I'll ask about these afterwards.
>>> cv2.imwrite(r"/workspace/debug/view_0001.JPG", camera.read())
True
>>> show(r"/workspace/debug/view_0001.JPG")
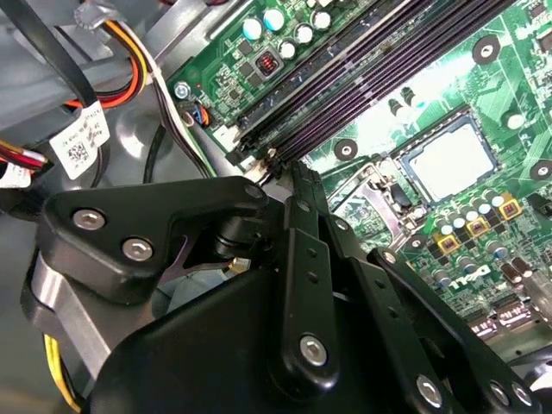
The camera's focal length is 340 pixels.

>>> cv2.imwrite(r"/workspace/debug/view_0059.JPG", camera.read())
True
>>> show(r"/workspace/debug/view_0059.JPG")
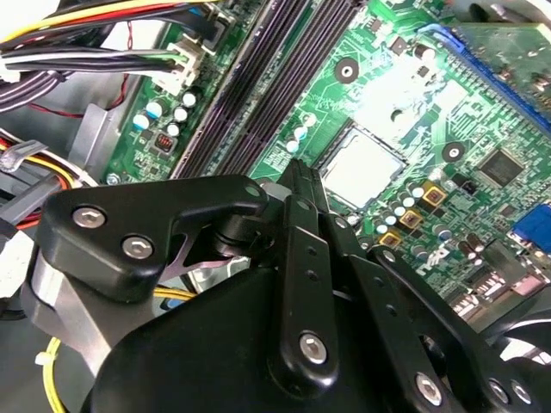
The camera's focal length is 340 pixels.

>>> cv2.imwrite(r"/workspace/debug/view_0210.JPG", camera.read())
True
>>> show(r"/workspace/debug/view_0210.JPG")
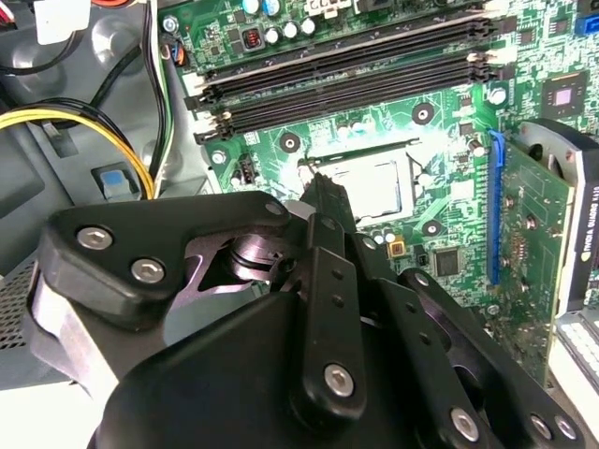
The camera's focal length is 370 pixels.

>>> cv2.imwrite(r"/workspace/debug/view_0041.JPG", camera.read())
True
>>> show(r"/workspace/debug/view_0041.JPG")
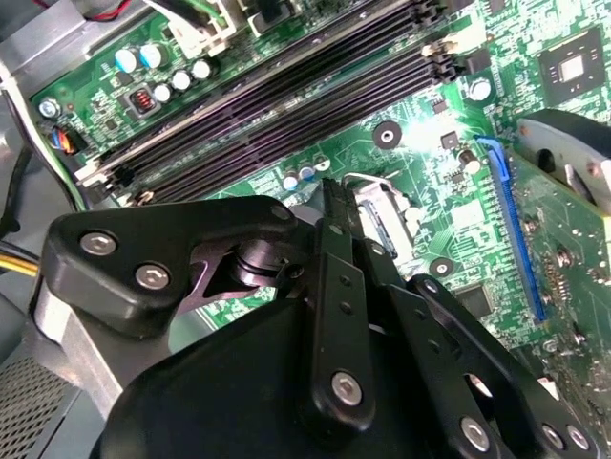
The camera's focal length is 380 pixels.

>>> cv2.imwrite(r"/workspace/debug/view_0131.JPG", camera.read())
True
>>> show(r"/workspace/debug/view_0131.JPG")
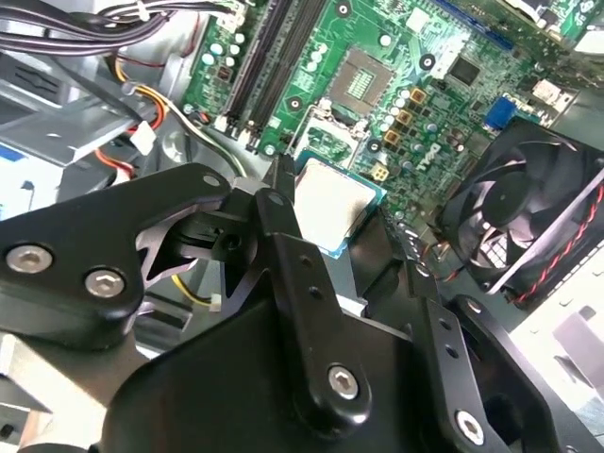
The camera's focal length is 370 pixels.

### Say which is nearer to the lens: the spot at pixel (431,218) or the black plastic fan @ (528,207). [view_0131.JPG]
The black plastic fan @ (528,207), by the look of it.

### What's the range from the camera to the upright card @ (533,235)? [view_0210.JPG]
It's about 18.0 centimeters away.

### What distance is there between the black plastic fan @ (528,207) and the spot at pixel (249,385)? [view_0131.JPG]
It's about 21.1 centimeters.

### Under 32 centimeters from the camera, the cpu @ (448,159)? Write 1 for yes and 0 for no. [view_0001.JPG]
1

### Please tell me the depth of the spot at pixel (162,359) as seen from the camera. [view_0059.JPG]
It's roughly 5.6 centimeters from the lens.

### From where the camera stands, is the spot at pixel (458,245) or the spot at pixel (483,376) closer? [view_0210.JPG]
The spot at pixel (483,376) is in front.

